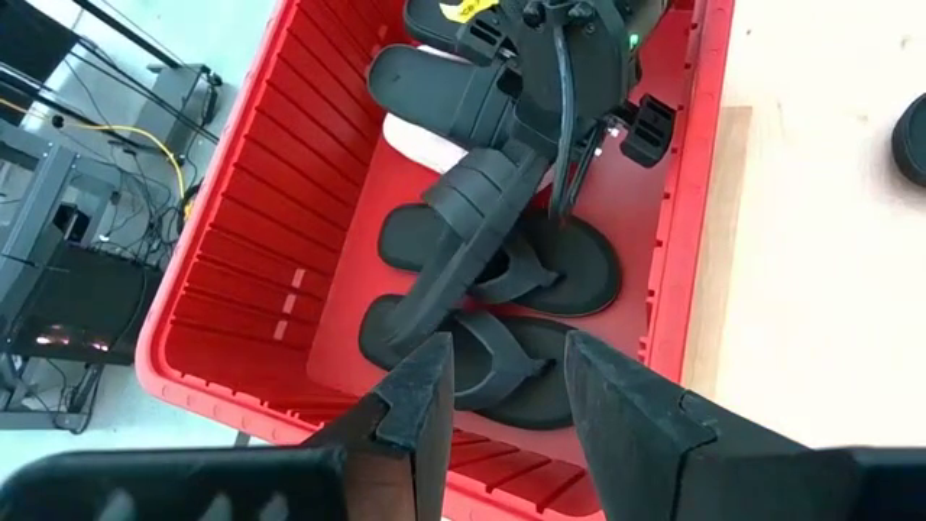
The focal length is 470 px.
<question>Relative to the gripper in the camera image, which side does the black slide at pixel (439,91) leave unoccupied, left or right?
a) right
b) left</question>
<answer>a)</answer>
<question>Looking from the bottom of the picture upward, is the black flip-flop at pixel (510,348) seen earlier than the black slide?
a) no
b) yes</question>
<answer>b)</answer>
